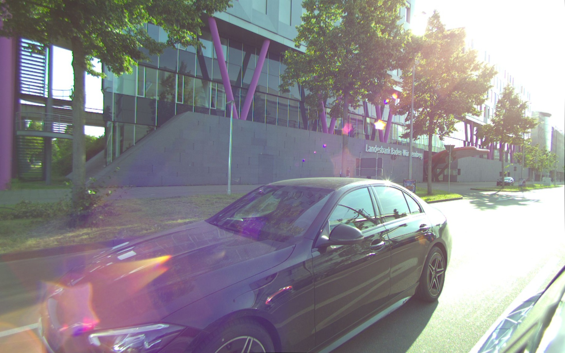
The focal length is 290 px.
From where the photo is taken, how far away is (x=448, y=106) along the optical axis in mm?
19802

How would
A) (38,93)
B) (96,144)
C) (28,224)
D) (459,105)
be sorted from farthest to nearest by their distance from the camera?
(96,144) → (38,93) → (459,105) → (28,224)

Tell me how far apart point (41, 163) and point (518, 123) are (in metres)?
44.5

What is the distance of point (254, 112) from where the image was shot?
25919 mm

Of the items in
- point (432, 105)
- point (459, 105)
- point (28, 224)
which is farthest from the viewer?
point (432, 105)

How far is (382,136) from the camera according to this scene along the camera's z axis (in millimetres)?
36225

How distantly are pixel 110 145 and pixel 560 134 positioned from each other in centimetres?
7285

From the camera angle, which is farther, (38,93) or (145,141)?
(38,93)

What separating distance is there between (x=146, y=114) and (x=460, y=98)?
20.1 meters

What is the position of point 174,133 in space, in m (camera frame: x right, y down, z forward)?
(-6.87, -2.54, 19.30)

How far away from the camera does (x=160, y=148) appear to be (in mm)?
18727

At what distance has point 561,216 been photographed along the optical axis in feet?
35.2

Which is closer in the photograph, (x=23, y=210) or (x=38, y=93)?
(x=23, y=210)

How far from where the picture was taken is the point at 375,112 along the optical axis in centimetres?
3654

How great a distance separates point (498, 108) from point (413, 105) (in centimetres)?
2126

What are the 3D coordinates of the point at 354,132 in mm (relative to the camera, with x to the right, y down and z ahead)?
(8946, -4657, 34485)

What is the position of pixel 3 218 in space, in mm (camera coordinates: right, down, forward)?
(-7143, 1127, 7570)

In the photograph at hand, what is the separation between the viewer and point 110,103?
19.0m

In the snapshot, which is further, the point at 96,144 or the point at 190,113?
the point at 96,144

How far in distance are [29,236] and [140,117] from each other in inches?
615

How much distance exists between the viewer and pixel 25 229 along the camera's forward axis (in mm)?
6501

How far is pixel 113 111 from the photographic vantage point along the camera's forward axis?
19.1m

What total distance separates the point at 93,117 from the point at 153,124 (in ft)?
63.3
